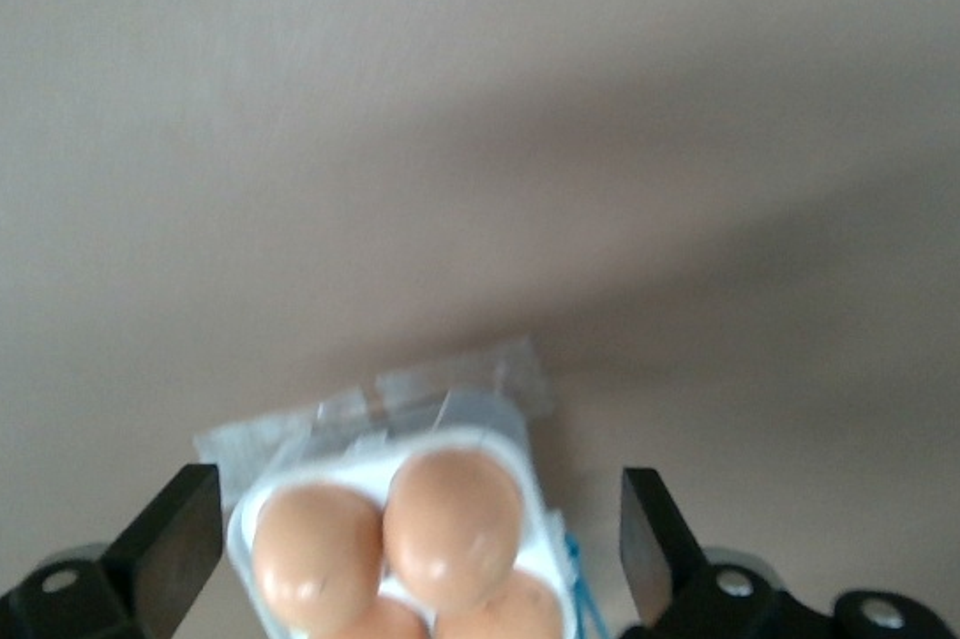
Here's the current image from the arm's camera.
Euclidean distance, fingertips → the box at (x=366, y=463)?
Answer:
About 57 millimetres.
